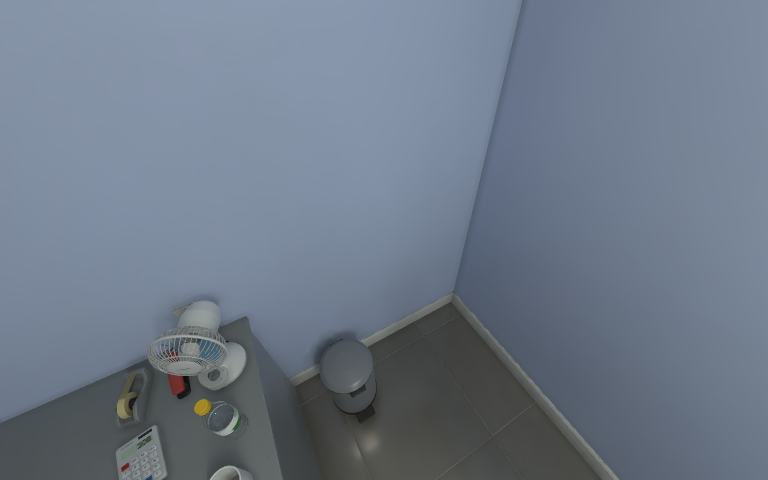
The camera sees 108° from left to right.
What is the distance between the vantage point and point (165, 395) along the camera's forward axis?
88.4 centimetres

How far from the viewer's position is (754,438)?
0.726 m

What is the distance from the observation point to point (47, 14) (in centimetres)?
44.7

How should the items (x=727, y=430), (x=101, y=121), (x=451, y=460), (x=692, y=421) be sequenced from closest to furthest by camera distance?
(x=101, y=121)
(x=727, y=430)
(x=692, y=421)
(x=451, y=460)

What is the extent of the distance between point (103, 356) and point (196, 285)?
0.363m

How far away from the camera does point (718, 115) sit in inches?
22.80

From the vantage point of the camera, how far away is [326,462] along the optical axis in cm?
134.7

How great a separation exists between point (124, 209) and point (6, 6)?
37.1cm

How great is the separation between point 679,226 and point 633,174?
0.165m

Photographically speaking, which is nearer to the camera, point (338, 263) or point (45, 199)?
point (45, 199)

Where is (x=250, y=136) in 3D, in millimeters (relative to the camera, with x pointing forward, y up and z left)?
(700, 257, 332)

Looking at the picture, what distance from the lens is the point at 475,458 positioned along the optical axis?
133.8cm

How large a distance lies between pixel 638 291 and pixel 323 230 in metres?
1.010

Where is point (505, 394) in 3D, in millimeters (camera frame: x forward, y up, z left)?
(1525, -837, -658)

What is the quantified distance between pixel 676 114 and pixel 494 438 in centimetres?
147.7

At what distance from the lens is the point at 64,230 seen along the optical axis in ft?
2.076

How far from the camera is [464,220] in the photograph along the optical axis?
55.77 inches

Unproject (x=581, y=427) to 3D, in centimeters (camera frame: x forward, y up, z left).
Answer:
(127.9, -85.2, -89.7)

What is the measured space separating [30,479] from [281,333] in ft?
2.408

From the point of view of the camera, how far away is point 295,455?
0.988 metres

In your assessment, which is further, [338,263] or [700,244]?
[338,263]

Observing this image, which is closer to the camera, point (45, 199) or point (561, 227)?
point (45, 199)

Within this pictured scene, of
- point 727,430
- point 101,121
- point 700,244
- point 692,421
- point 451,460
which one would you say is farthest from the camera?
point 451,460
